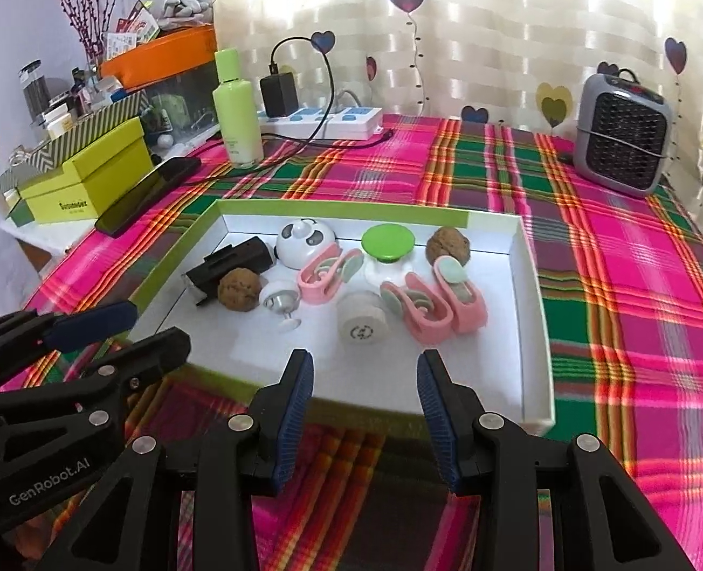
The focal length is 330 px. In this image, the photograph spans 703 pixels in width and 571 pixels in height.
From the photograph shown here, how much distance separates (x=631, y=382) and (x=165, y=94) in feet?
2.37

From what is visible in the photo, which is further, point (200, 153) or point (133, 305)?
point (200, 153)

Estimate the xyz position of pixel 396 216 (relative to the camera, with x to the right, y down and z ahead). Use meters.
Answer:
(0.031, -0.048, 0.227)

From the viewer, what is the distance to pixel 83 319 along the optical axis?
0.13 m

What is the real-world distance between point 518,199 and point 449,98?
0.889 feet

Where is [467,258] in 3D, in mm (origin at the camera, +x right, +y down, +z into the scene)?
(74, -17, 204)

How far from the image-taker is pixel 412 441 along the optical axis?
14.5 centimetres

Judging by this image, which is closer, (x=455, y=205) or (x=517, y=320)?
(x=517, y=320)

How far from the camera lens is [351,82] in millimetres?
504

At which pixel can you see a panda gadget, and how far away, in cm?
(305, 241), 22.9 cm

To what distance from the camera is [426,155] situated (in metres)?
0.36

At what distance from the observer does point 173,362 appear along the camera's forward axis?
13.2 centimetres

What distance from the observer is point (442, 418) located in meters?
0.08

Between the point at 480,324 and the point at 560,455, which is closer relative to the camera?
the point at 560,455

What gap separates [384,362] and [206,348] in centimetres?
11.1

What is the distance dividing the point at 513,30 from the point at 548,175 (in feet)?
0.85

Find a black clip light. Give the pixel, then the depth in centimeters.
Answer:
[233,262], 21.8 centimeters

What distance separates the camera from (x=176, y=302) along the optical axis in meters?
0.22

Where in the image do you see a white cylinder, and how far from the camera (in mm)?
[363, 325], 176 mm

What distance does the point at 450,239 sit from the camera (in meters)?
0.20
